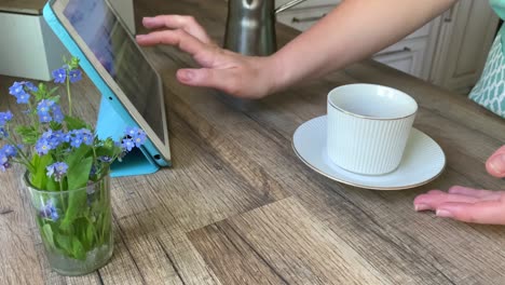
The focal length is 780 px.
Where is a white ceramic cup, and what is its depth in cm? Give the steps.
Pixel: (368, 127)
Edge pixels: (351, 171), (385, 86)
Size in pixels = sqrt((385 - 351)^2 + (171 - 86)^2) = 92 px
True size: about 8.7 cm
Depth = focal length * true size / size in pixels = 780 * 8.7 / 92 = 73.8 cm
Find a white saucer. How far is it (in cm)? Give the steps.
Pixel: (404, 176)
Edge pixels: (294, 148), (442, 170)
Size in pixels = sqrt((442 - 294)^2 + (170 - 148)^2) = 150 px
True size: about 15.0 cm
Depth = focal length * true size / size in pixels = 780 * 15.0 / 150 = 78.0 cm
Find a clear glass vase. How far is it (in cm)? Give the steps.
Pixel: (74, 226)
Edge pixels: (65, 191), (86, 273)
Size in pixels = sqrt((86 - 65)^2 + (273 - 191)^2) = 85 px
True size: about 7.0 cm
Depth = focal length * true size / size in pixels = 780 * 7.0 / 85 = 64.2 cm
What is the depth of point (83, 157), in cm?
63.1
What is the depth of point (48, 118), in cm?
62.3
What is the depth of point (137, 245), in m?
0.69
